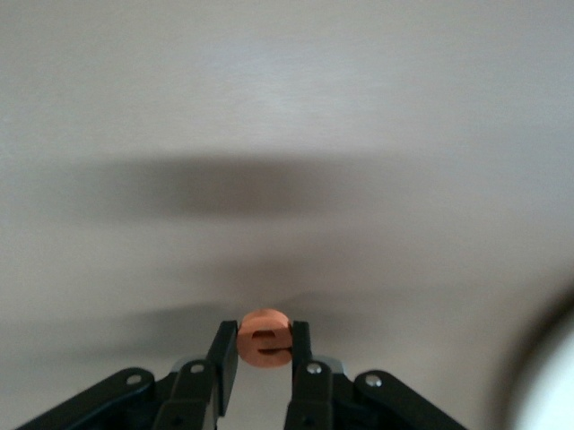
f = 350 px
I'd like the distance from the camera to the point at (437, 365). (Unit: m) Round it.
The camera is 0.19 metres from the point at (437, 365).
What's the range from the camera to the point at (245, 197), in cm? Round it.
Roughly 17 centimetres from the viewpoint.
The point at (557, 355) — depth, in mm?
185 millimetres.
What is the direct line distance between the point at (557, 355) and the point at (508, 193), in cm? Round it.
approx 9 centimetres
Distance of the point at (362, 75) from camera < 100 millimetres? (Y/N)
N
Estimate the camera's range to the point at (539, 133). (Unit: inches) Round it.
The camera is 7 inches from the point at (539, 133).
